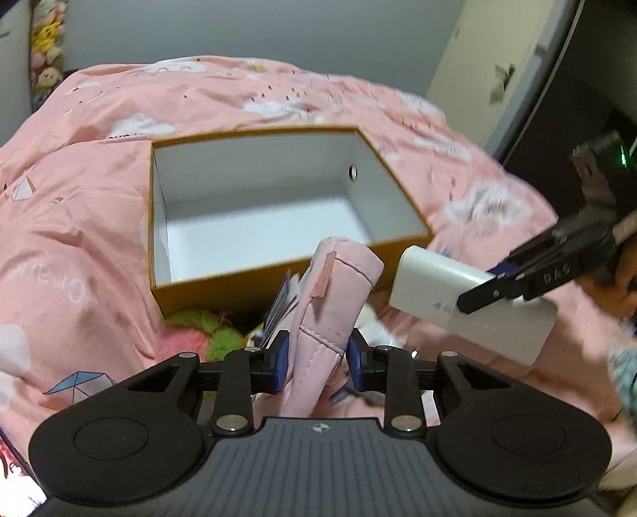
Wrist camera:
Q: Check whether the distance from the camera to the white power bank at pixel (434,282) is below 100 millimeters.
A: No
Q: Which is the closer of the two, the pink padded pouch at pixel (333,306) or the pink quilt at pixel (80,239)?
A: The pink padded pouch
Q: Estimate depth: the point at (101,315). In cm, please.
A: Around 21.3 centimeters
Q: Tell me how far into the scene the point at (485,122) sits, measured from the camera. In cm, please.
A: Around 191.4 centimeters
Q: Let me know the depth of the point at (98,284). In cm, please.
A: Around 22.9 centimeters
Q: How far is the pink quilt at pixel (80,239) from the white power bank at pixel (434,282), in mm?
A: Around 349 millimeters
